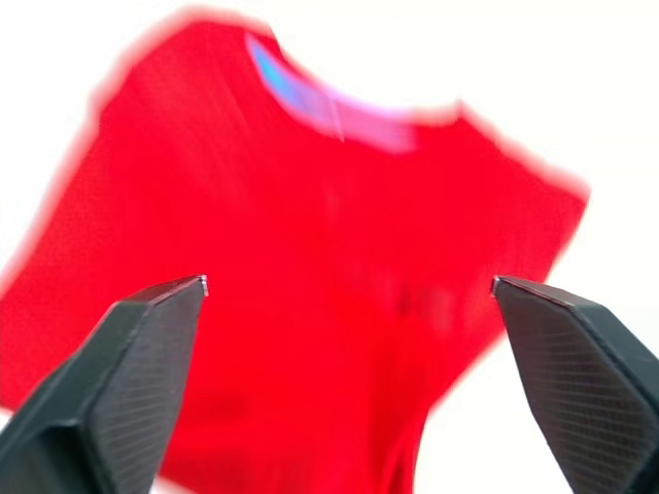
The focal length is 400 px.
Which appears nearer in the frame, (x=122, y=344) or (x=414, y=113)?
(x=122, y=344)

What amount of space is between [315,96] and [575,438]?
0.185 meters

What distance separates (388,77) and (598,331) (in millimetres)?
180

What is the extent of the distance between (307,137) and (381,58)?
0.202ft

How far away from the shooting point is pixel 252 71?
21.1 cm

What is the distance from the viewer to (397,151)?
20.1cm

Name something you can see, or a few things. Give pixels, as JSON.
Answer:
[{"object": "t-shirt", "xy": [310, 268]}]

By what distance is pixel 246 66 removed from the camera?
0.211 metres

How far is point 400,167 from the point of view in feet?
0.655

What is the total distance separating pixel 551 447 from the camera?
0.254 ft

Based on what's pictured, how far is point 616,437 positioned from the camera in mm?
60

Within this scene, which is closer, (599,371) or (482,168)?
(599,371)

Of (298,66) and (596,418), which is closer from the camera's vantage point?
(596,418)

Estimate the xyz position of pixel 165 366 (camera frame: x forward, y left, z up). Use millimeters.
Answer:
(75, 31, -23)

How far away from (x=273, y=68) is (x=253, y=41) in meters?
0.020

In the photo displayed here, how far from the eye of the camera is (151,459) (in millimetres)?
69

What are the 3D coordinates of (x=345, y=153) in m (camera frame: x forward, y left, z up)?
(0.202, -0.008, 0.045)

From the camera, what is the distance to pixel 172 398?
0.257 feet
